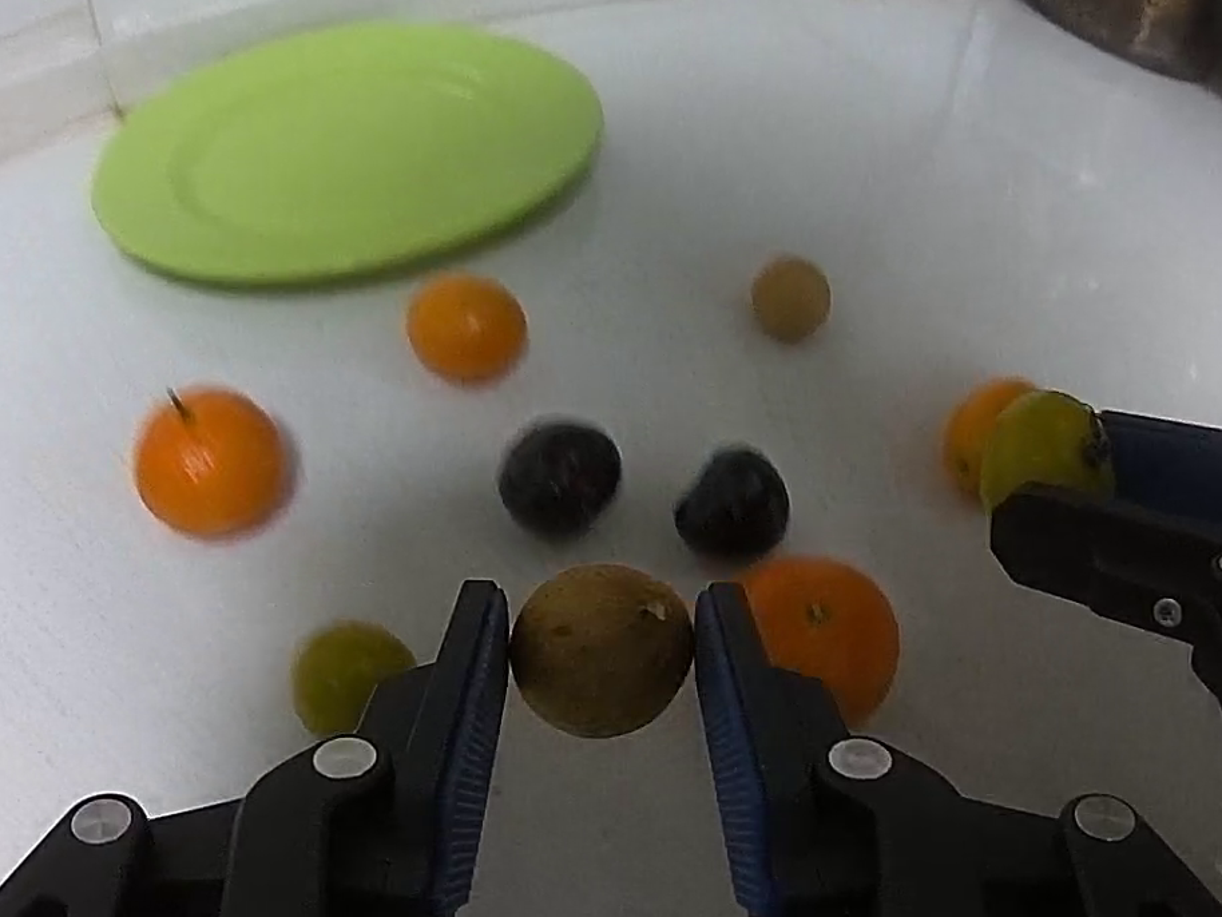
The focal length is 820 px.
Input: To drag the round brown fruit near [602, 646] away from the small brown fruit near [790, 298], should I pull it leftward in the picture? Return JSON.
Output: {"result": "yes"}
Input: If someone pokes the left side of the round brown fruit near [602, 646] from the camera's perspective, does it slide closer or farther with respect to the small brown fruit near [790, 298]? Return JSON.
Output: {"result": "closer"}
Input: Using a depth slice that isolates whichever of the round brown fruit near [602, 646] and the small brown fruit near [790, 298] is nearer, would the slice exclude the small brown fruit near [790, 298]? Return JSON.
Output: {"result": "yes"}
